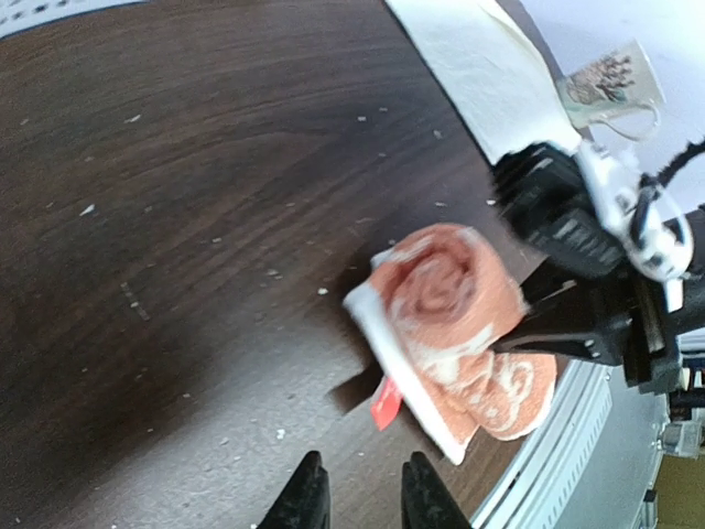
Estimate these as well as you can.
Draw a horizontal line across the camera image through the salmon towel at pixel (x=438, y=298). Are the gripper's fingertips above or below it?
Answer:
below
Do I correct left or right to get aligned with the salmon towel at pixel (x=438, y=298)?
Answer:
right
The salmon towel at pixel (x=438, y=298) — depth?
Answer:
16.5 cm
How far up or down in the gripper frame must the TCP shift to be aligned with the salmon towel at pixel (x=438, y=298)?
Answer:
0.9 cm up
